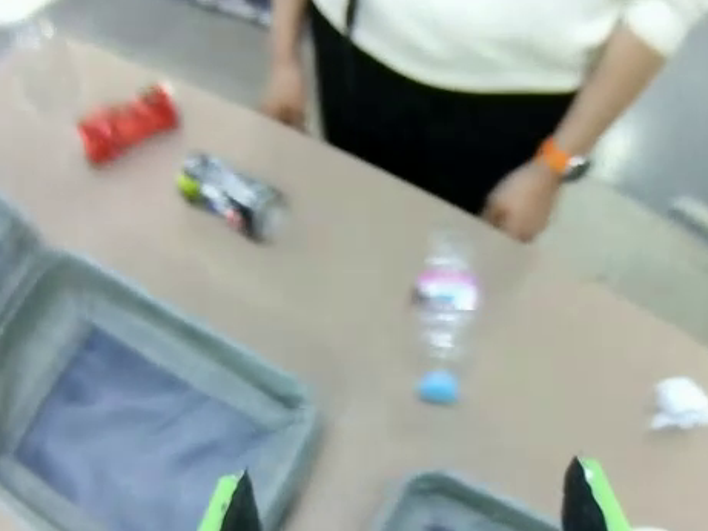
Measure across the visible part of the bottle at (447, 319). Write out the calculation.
Real size ≈ 5.2 cm
Edges: (418, 314), (471, 323)
Size in pixels = √((471 − 418)² + (323 − 314)²) = 54 px
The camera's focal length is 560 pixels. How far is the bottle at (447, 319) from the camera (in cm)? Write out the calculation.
Depth = focal length × real size ÷ size in pixels = 560 × 5.2 ÷ 54 = 53.9 cm
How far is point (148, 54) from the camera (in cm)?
190.9
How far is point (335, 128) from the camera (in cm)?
76.3
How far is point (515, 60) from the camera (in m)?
0.533
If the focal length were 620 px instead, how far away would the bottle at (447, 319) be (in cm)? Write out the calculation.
Depth = focal length × real size ÷ size in pixels = 620 × 5.2 ÷ 54 = 59.7 cm
